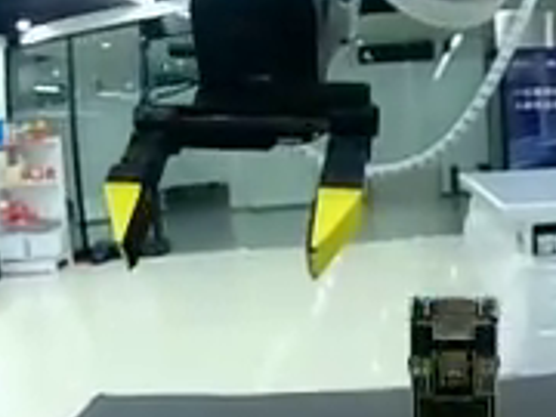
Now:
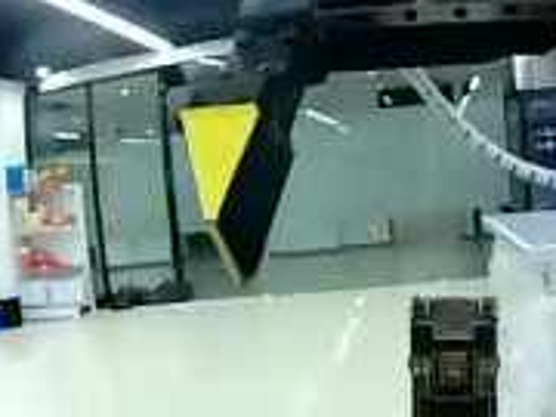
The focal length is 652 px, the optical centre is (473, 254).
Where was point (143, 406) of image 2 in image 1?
[120, 355]
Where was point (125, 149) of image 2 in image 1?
[104, 102]
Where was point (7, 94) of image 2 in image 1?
out of view
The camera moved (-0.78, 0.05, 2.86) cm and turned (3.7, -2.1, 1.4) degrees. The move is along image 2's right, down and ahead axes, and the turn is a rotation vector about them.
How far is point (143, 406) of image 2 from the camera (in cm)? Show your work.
Same point in image 1: (120, 355)
Lens distortion: too large to triangulate
Depth ≈ 296.3 cm
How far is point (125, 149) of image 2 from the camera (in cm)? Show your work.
Same point in image 1: (104, 102)
Lens distortion: too large to triangulate
Depth ≈ 540.3 cm
